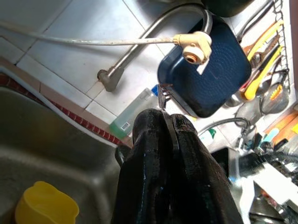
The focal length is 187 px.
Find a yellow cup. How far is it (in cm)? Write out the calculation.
Location: (46, 205)
Edges: (18, 202), (76, 202)
Apparent size = 76 - 18 = 58 px
Physical size ≈ 10.6 cm
Distance from the camera = focal length × physical size / apparent size = 187 × 10.6 / 58 = 34.2 cm
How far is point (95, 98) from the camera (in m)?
0.54
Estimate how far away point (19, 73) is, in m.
0.39
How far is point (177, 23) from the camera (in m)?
0.51
